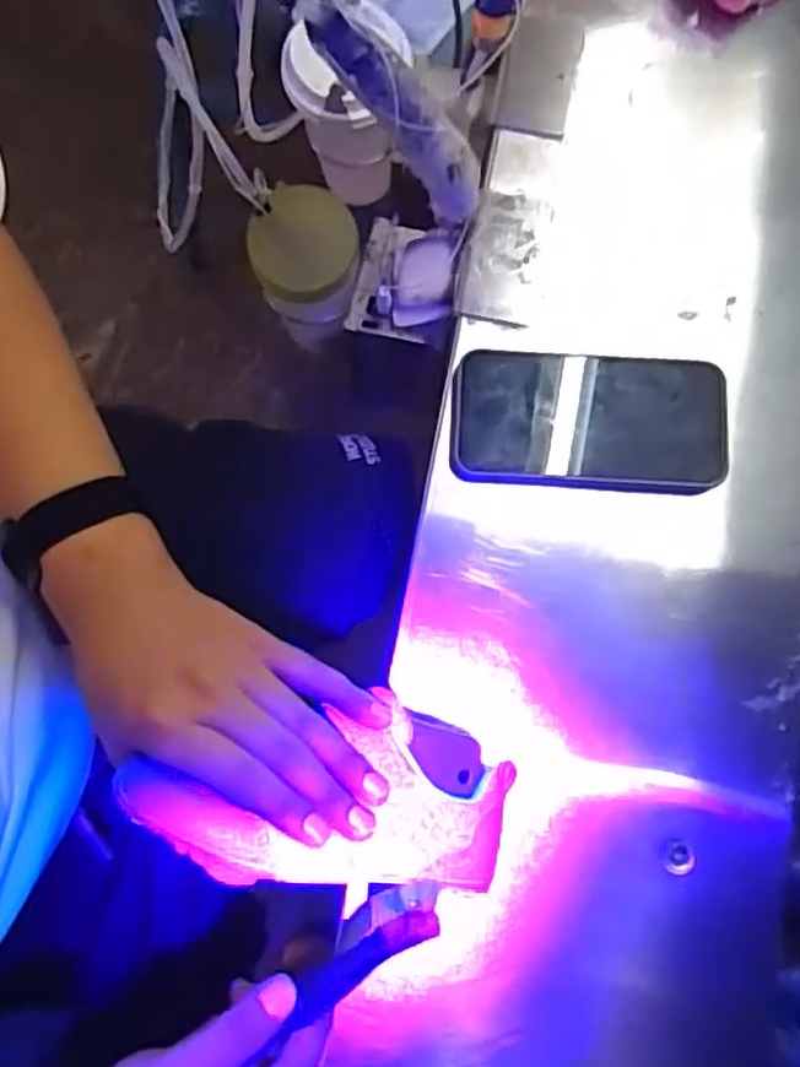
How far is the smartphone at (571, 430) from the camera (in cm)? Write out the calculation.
Opposite edges: (451, 415), (726, 431)
True size across the line of sight ≈ 16.4 cm
Apparent size = sqrt((726 - 451)^2 + (431 - 415)^2) = 275 px
Focal length ≈ 800 px
Distance = focal length * true size / apparent size = 800 * 16.4 / 275 = 47.7 cm
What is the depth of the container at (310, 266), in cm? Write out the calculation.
Opposite edges: (302, 184), (303, 347)
True size across the line of sight ≈ 11.9 cm
Apparent size = sqrt((303 - 302)^2 + (347 - 184)^2) = 163 px
Distance = focal length * true size / apparent size = 800 * 11.9 / 163 = 58.4 cm
